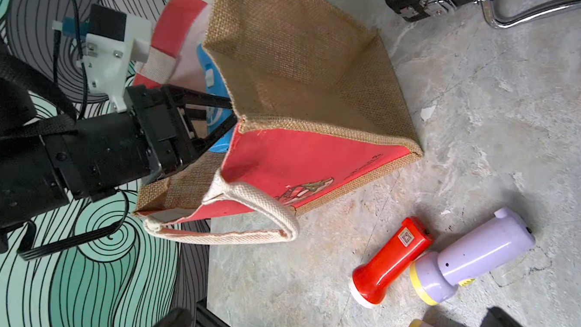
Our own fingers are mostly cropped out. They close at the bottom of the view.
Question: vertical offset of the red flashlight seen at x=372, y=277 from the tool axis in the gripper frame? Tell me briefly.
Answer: You'd move 0.189 m down.

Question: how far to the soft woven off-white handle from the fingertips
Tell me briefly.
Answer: Approximately 0.157 m.

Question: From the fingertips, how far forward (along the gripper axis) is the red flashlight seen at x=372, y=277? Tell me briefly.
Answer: About 0.193 m.

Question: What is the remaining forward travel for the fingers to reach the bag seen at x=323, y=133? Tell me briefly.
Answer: About 0.176 m along the axis.

